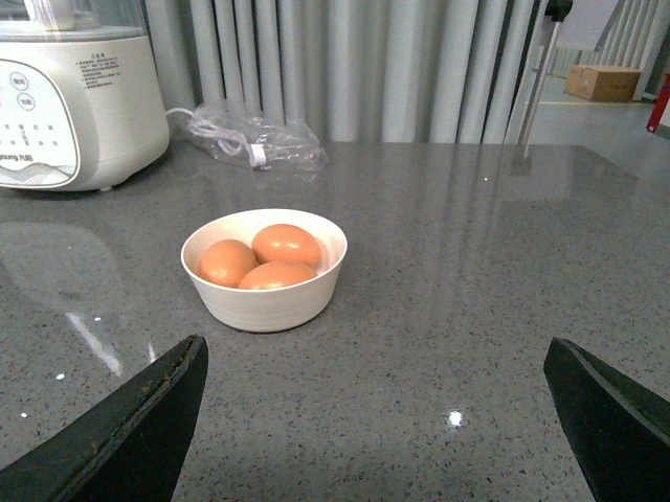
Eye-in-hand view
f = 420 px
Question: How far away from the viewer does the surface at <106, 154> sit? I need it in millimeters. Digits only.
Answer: 471

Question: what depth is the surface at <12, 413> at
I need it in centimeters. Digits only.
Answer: 23.3

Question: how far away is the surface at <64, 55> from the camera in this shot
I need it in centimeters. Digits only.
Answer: 41.2

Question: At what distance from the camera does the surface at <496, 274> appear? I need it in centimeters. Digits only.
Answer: 36.0

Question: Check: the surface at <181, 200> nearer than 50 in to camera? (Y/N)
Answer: Y

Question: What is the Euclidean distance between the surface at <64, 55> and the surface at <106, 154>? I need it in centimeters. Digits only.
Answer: 10.3

